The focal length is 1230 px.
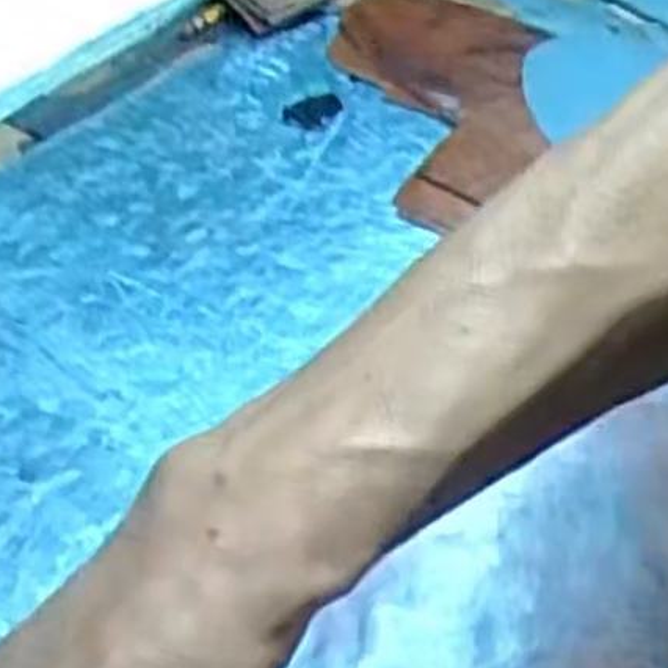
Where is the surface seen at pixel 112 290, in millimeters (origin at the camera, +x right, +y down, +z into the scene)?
(-97, -19, 545)

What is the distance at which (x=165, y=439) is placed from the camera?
491 mm

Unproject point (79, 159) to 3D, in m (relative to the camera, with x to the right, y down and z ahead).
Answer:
(-0.125, -0.086, 0.607)

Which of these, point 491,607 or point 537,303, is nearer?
point 537,303

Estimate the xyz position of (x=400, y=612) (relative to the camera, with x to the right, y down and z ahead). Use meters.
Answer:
(0.024, 0.097, 0.436)

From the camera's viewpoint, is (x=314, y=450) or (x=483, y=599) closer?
(x=314, y=450)

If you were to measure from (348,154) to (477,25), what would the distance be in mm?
149

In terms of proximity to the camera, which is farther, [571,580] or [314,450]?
[571,580]

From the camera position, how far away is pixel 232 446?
0.306 meters

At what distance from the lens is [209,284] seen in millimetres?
555

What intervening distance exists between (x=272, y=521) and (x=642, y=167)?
12.6 cm

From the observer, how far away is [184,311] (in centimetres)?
54.1

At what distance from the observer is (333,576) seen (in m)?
0.292

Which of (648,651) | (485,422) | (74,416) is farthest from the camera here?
(74,416)

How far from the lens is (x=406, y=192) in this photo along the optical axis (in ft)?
2.012

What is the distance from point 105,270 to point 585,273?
11.85 inches

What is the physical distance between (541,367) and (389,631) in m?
0.165

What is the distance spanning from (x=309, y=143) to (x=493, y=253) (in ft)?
1.134

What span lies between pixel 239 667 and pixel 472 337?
0.095 meters

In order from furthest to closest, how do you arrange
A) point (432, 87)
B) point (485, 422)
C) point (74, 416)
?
point (432, 87) > point (74, 416) > point (485, 422)

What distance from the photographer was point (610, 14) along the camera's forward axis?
797 millimetres

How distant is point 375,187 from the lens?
0.622 m

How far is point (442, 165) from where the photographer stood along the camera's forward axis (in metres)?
0.624
